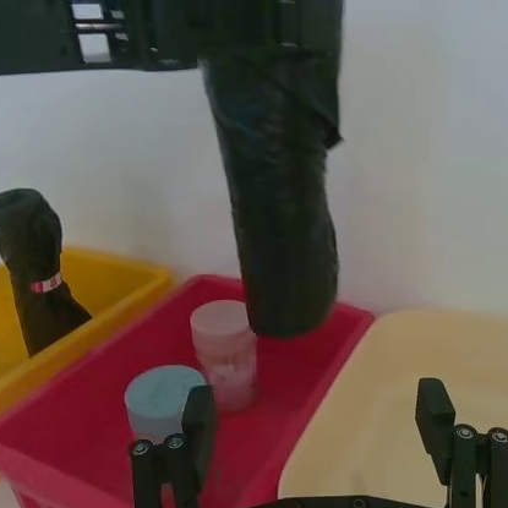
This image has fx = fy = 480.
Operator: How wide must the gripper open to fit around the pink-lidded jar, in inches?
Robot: 1.7
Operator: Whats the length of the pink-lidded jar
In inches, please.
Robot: 3.5
